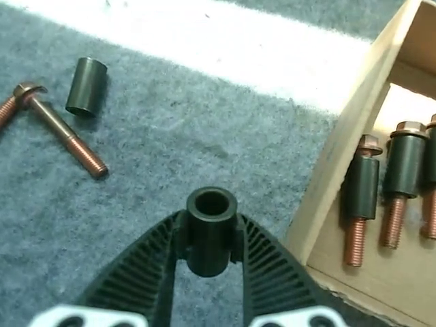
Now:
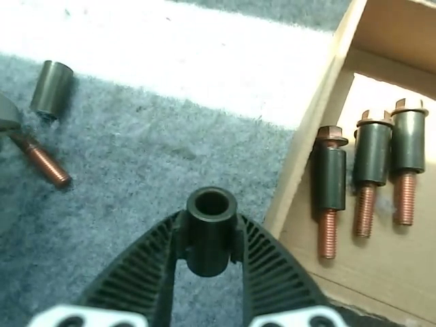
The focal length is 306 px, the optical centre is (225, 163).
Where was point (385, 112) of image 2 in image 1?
[421, 124]
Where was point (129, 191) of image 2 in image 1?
[160, 185]
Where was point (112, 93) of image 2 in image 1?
[148, 86]
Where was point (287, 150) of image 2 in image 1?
[318, 156]
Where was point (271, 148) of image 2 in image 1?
[302, 153]
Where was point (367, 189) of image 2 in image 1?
[398, 200]
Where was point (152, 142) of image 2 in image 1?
[185, 137]
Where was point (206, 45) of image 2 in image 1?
[244, 45]
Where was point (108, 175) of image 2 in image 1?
[140, 167]
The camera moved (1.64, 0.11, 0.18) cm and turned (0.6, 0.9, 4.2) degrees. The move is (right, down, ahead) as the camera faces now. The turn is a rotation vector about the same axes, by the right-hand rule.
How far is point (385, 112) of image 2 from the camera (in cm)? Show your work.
In image 1: (421, 124)
Lens distortion: small
Without the rotation = (421, 124) rotated by (-0.6, -0.9, -4.2) degrees = (411, 114)
Parallax in x = 411 - 385 = 26 px
Pixels from centre = 411 - 225 = 186 px
Depth = (focal length · move right - pixels from centre · move ahead) / parallax = (306 · 1.64 - 186 · 0.18) / 26 = (501.84 - 33.48) / 26 = 468.36 / 26 = 18.0 cm
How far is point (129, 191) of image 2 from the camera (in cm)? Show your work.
In image 1: (160, 185)
Lens distortion: small
Without the rotation = (160, 185) rotated by (-0.6, -0.9, -4.2) degrees = (157, 193)
Parallax in x = 157 - 129 = 28 px
Pixels from centre = 157 - 225 = -68 px
Depth = (focal length · move right - pixels from centre · move ahead) / parallax = (306 · 1.64 - (-68) · 0.18) / 28 = (501.84 - (-12.24)) / 28 = 514.08 / 28 = 18.4 cm
